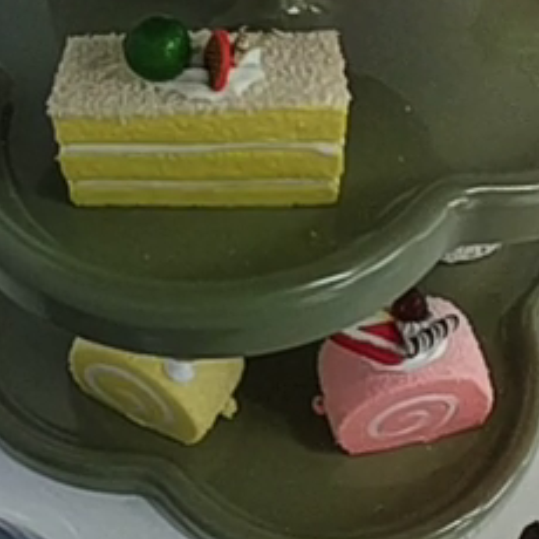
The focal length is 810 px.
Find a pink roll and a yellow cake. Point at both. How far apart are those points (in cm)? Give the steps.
Pink roll: pixel (385, 404), depth ≈ 25.2 cm
Yellow cake: pixel (261, 144), depth ≈ 17.6 cm
Difference across the image ≈ 9.6 cm
Depth difference = 25.2 − 17.6 = 7.6 cm
Straight-line distance = √(difference across the image² + depth difference²) = √(9.6² + 7.6²) = 12.2 cm
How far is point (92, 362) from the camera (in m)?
0.279
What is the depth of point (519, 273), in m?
0.314
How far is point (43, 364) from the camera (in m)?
0.317
